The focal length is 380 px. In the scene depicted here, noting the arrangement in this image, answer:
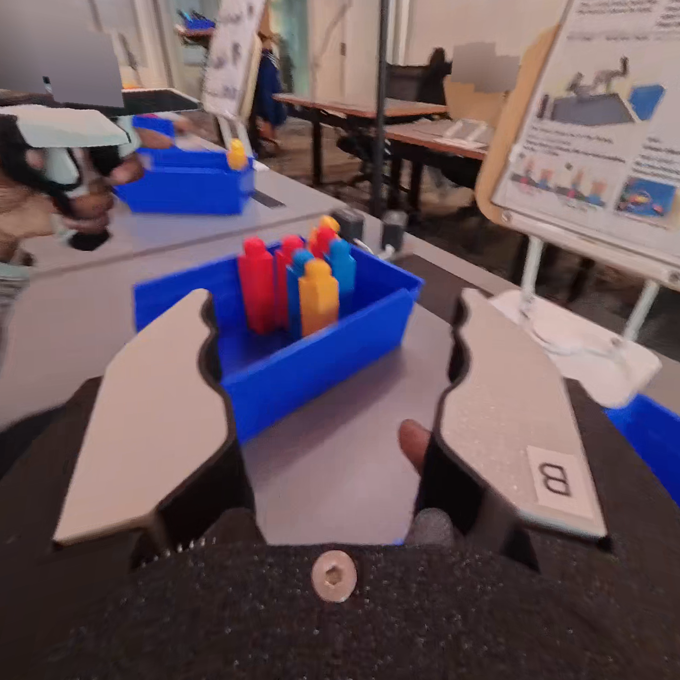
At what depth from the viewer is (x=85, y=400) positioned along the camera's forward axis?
0.267ft

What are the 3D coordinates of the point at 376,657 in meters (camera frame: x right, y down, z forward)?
(0.004, 0.036, 0.046)

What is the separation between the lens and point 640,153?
382 mm

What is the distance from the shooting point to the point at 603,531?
0.062 m

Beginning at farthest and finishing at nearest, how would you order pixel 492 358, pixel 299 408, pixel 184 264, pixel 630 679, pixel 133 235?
1. pixel 133 235
2. pixel 184 264
3. pixel 299 408
4. pixel 492 358
5. pixel 630 679

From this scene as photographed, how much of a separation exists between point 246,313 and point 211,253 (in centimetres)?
27.4

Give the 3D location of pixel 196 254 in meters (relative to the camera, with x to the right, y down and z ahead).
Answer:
(-0.279, -0.170, 0.728)

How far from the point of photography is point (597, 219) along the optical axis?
0.423 metres

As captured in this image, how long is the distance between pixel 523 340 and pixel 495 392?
0.025 m

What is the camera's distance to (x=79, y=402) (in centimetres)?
8.1

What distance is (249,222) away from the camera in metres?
0.865

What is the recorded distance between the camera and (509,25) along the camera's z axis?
399.3 cm

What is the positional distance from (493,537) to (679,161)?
0.475 meters

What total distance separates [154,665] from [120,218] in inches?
39.30

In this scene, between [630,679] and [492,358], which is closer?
[630,679]

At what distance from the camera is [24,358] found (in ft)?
1.595

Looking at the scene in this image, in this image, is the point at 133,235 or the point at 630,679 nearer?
the point at 630,679
